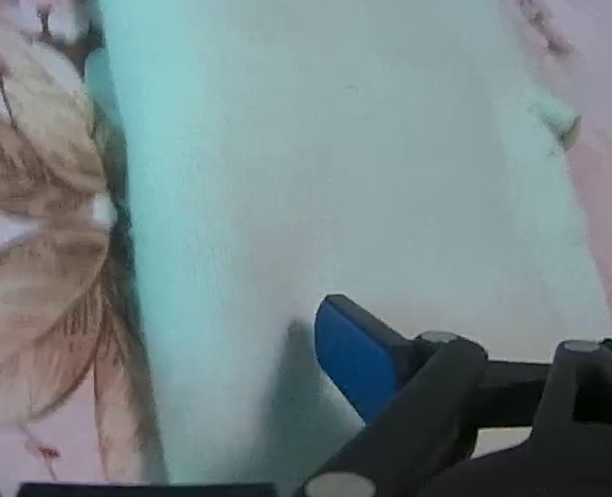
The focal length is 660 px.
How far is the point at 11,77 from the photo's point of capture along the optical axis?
184 millimetres

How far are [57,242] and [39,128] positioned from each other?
4.0 cm

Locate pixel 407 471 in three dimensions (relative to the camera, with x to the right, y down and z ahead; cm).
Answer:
(1.3, 2.6, 7.2)

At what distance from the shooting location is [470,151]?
0.219m

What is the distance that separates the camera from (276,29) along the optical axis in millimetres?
192

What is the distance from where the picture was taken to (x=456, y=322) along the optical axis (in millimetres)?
186

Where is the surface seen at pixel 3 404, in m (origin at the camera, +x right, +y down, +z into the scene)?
(-0.067, 0.038, 0.136)

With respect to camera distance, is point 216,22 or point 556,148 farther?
point 556,148

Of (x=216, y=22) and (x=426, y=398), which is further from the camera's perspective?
(x=216, y=22)

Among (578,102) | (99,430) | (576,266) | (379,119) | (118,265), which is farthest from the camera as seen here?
(578,102)

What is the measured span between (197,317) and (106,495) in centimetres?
8.2

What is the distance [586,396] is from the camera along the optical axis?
9.3cm

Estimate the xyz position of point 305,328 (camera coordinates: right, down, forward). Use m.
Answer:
(0.000, 0.019, 0.155)

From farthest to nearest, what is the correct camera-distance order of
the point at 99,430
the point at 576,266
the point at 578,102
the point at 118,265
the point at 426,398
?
the point at 578,102 > the point at 576,266 > the point at 118,265 > the point at 99,430 > the point at 426,398

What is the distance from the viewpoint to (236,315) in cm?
14.6

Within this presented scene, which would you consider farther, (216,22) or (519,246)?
(519,246)

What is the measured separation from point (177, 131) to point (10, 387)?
0.246 ft

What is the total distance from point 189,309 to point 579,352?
0.275 ft

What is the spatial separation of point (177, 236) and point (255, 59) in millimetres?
61

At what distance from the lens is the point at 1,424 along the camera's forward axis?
13.4 cm

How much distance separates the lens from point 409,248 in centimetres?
18.6

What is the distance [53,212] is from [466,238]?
0.124m

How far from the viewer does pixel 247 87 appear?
0.569ft
